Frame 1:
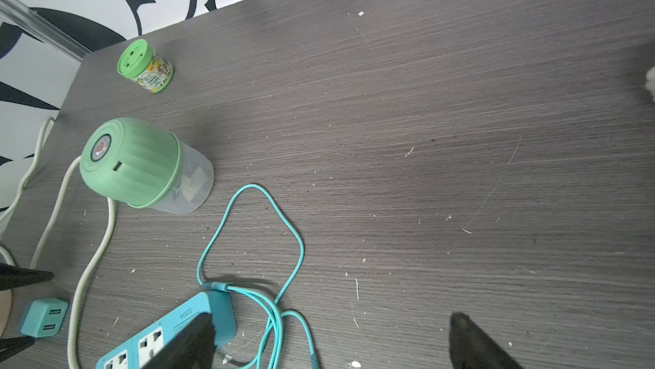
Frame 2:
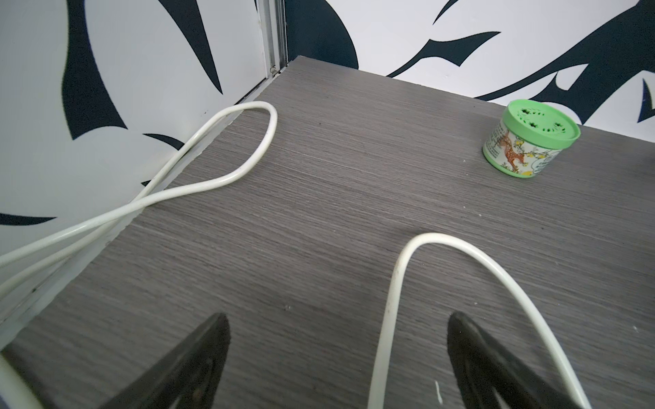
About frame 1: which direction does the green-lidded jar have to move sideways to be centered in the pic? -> Right.
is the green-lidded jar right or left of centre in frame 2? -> Right.
